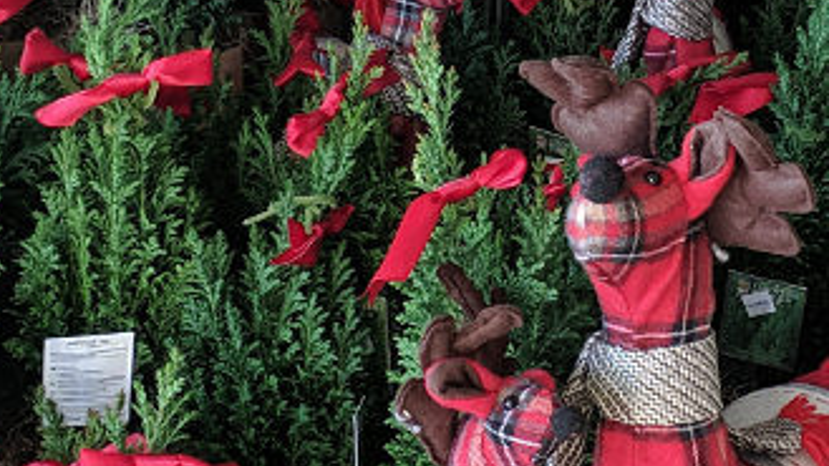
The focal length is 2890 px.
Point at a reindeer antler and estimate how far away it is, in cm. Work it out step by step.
Location: (454, 346)
Opposite edges: (427, 449), (480, 290)
Span in pixels = √((480 − 427)² + (449 − 290)²) = 168 px
Actual span ≈ 9.8 cm
Distance from the camera = focal length × actual span ÷ span in pixels = 2890 × 9.8 ÷ 168 = 168.6 cm
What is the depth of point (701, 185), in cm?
167.4
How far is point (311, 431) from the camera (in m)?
1.929
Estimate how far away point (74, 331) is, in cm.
195.3
